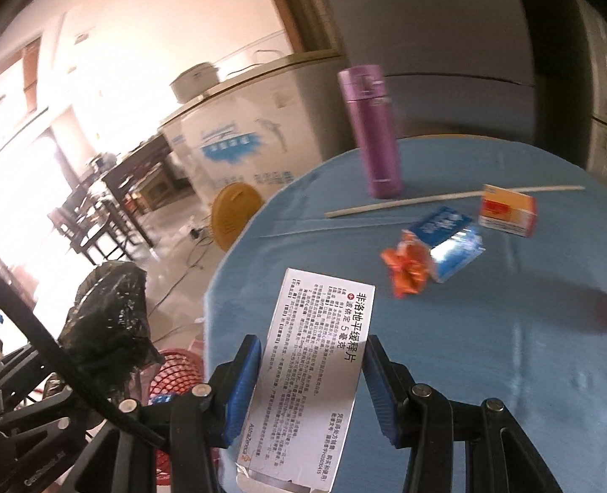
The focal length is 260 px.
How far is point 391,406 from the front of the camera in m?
0.068

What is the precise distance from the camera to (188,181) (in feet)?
9.478

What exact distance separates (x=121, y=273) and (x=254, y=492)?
0.503ft

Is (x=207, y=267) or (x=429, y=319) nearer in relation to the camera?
(x=429, y=319)

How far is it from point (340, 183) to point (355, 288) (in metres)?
0.418

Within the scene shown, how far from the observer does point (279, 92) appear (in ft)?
2.999

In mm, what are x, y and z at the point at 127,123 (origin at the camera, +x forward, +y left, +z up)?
(2592, 2342, 1726)

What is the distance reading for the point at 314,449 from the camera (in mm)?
88

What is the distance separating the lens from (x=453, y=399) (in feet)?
0.584

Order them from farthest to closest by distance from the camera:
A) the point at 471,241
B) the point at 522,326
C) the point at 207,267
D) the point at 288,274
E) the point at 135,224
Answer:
the point at 135,224 → the point at 207,267 → the point at 471,241 → the point at 522,326 → the point at 288,274

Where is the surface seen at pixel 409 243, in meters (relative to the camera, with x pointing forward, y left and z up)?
(0.294, -0.127, 0.006)

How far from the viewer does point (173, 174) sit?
2968 mm

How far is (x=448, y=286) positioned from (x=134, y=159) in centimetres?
241.3

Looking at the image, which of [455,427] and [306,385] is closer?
[455,427]

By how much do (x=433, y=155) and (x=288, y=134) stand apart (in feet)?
2.294

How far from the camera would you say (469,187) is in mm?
393

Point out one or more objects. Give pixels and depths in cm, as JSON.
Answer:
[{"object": "long white stick", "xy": [430, 199], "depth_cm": 39.4}, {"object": "purple thermos", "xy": [373, 131], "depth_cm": 37.0}, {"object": "orange wrapper", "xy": [407, 267], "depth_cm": 28.5}, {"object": "blue box", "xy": [447, 240], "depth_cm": 27.6}, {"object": "flat white medicine box", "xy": [316, 379], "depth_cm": 10.8}, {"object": "orange box", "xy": [507, 211], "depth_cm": 27.5}]

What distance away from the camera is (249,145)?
46.93 inches
